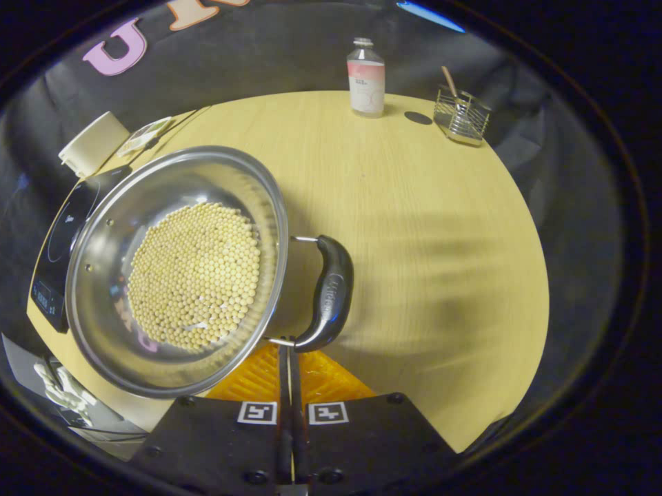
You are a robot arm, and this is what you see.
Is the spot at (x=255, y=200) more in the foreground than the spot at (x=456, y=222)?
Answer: yes
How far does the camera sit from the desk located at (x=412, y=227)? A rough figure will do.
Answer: 23 cm
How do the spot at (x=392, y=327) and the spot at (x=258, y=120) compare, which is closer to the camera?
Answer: the spot at (x=392, y=327)
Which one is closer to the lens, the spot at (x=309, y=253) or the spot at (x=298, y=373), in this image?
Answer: the spot at (x=298, y=373)
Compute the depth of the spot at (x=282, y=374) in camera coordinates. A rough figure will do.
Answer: 9 cm
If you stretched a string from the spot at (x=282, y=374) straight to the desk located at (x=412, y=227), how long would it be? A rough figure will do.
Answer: 20 cm
